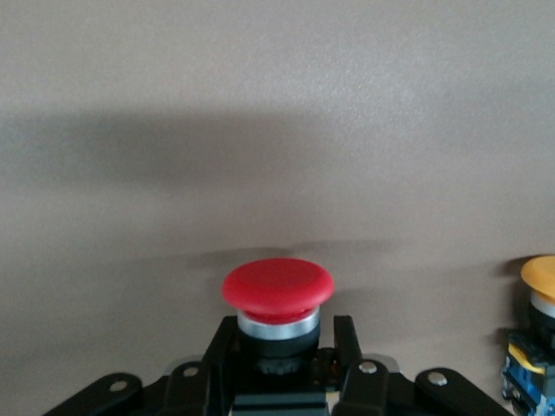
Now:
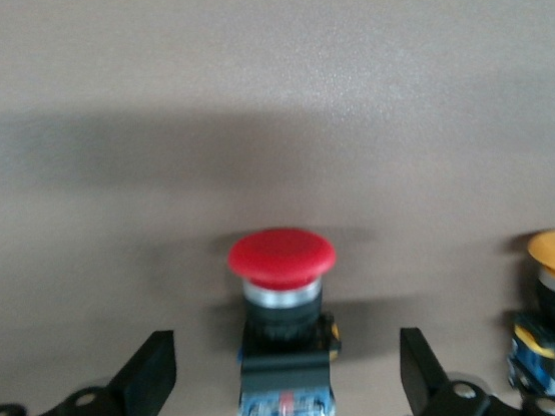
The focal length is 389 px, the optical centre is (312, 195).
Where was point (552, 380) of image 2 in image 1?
[542, 394]
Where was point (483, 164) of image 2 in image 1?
[480, 195]
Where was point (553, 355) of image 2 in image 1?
[542, 371]
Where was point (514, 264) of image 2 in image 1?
[508, 286]
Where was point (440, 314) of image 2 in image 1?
[439, 331]
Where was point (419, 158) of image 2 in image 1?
[422, 190]
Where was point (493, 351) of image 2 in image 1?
[488, 366]
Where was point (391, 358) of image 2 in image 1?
hidden
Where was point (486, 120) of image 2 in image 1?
[483, 156]
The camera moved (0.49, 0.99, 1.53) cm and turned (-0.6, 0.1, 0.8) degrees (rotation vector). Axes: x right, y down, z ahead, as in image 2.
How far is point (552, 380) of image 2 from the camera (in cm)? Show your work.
In image 1: (542, 394)
Lens distortion: small
With the camera's turn undone = (542, 394) rotated by (0.6, -0.1, -0.8) degrees = (543, 385)
Shift in x = 543 - 552 = -9 px, too small to triangulate
Depth ≈ 15.1 cm
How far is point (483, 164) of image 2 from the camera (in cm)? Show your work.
In image 1: (480, 195)
Lens distortion: small
With the camera's turn undone = (480, 195) rotated by (0.6, -0.1, -0.8) degrees = (479, 189)
Shift in y = 189 - 164 = 25 px
Pixels from centre = 189 - 195 = -6 px
Depth = (focal length × move down - pixels from centre × move ahead) / shift = (389 × 0.99 - (-6) × 1.53) / 25 = (385.11 - (-9.18)) / 25 = 394.29 / 25 = 15.8 cm
